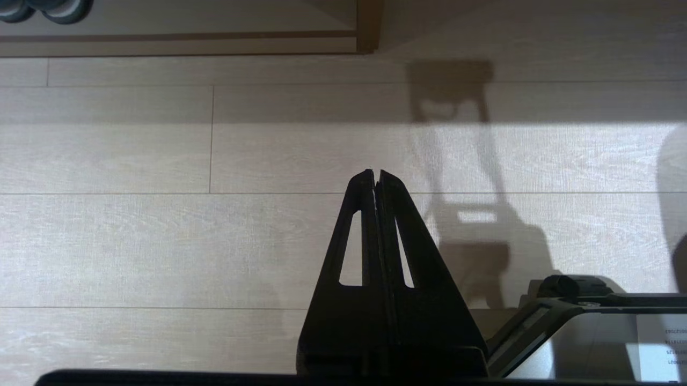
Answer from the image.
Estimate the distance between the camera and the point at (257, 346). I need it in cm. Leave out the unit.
58.5

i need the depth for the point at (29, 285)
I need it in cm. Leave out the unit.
60.2

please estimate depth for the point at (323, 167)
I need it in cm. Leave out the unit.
61.0

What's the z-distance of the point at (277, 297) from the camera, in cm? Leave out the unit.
59.2

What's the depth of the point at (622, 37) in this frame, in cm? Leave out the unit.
61.1

